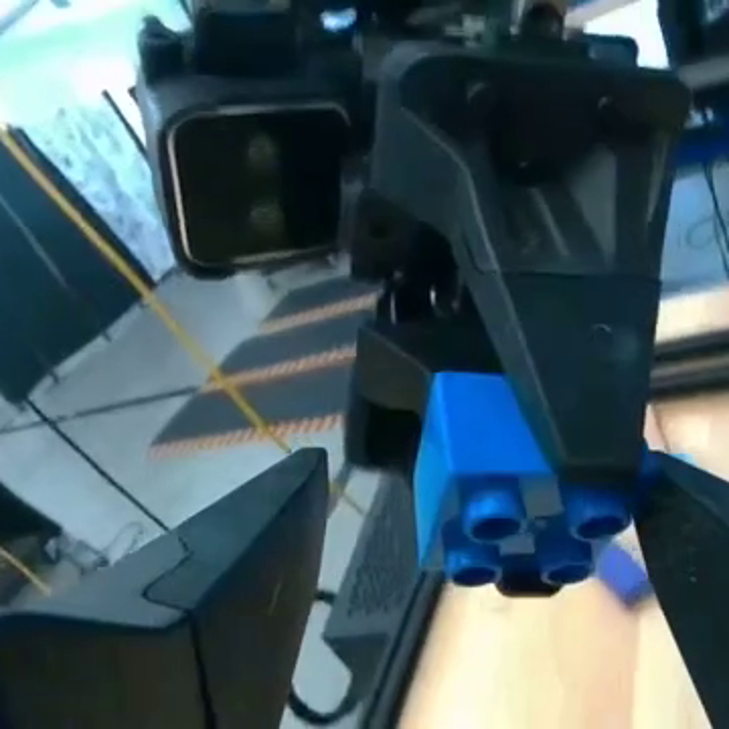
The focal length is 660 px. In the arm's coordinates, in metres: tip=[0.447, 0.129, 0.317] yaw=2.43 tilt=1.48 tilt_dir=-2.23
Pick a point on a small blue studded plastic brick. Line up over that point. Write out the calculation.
Small blue studded plastic brick: at (509, 519)
Going straight down, the gripper lands at: (487, 485)
Offset right in the image: about 0.004 m
Offset up in the image: about -0.017 m
Image right, in the arm's axes = (cos(yaw), sin(yaw)) = (cos(2.43), sin(2.43)) = (-0.757, 0.653)
Image up, in the arm's axes = (-sin(yaw), cos(yaw)) = (-0.653, -0.757)
Move = offset right * image right + offset up * image up = 0.004 * (-0.757, 0.653) + (-0.017) * (-0.653, -0.757) = (0.008, 0.015) m
Goal = tip + move = (0.447, 0.129) + (0.008, 0.015) = (0.455, 0.144) m
Length of the move = sqrt(0.008^2 + 0.015^2) = 0.017 m
Lined up to begin with (within 0.02 m)? 0.017 < 0.02, so yes
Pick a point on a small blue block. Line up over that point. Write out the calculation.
Small blue block: at (620, 574)
Going straight down, the gripper lands at: (487, 485)
Offset right in the image: about -0.002 m
Offset up in the image: about 0.256 m, ignoring height (the point only appears below the landing spot because of the viewpoint)
Image right, in the arm's axes = (cos(yaw), sin(yaw)) = (cos(2.43), sin(2.43)) = (-0.757, 0.653)
Image up, in the arm's axes = (-sin(yaw), cos(yaw)) = (-0.653, -0.757)
Move = offset right * image right + offset up * image up = -0.002 * (-0.757, 0.653) + 0.256 * (-0.653, -0.757) = (-0.166, -0.195) m
Goal = tip + move = (0.447, 0.129) + (-0.166, -0.195) = (0.281, -0.066) m
Length of the move = sqrt((-0.166)^2 + (-0.195)^2) = 0.256 m
Lined up to begin with (within 0.02 m)? 0.256 >= 0.02, so no
